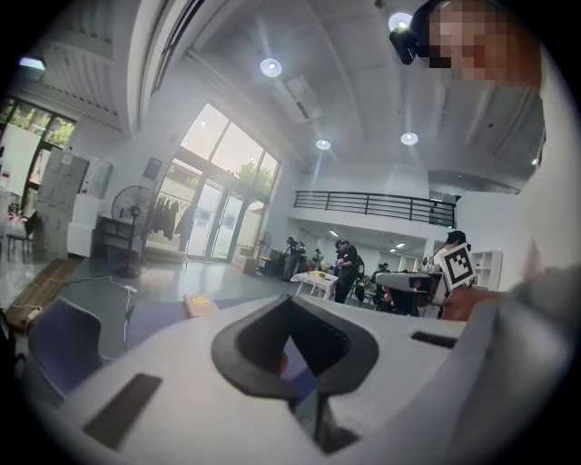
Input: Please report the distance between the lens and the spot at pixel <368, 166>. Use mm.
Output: 4817 millimetres
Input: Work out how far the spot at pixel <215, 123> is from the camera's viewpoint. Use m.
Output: 3.136 metres
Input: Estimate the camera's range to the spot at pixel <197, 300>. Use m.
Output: 0.670 metres
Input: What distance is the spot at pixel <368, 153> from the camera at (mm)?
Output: 4453 millimetres
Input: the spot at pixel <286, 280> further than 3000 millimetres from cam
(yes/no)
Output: yes
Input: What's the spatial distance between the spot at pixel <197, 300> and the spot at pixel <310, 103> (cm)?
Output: 490.8 centimetres
